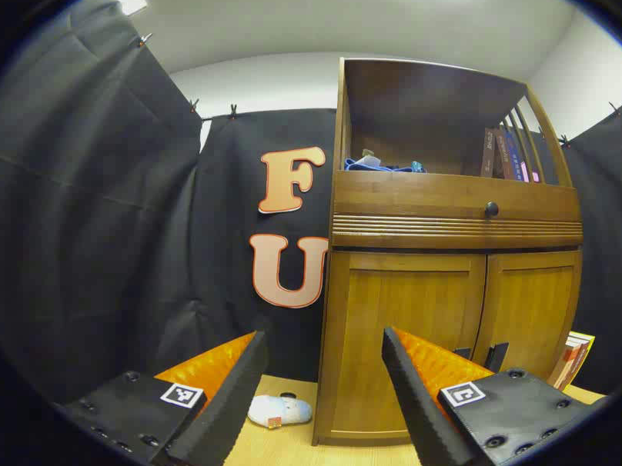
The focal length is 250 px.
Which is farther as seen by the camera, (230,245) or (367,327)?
(230,245)

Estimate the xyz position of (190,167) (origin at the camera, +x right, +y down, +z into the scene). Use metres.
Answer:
(-0.563, -0.337, 1.007)

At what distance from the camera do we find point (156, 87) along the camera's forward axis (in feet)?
2.114

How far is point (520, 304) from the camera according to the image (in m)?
0.318

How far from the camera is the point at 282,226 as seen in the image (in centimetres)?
97.1

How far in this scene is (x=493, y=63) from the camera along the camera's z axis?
1.432 m

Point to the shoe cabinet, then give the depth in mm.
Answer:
(448, 325), 349 mm

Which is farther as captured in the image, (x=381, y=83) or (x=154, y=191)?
(x=154, y=191)

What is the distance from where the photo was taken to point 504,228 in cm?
35.2

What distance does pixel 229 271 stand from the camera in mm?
1010

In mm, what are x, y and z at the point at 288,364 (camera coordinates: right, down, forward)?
(-105, 647, 919)

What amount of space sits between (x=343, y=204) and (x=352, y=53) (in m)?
2.365

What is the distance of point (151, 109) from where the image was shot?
0.664 metres

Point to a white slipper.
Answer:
[280, 410]

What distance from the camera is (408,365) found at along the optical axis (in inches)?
3.82

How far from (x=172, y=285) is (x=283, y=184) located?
66.4 centimetres

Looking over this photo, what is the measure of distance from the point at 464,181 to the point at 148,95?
1022 mm

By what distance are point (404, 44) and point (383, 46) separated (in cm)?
20.9

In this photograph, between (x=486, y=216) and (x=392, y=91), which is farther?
(x=392, y=91)
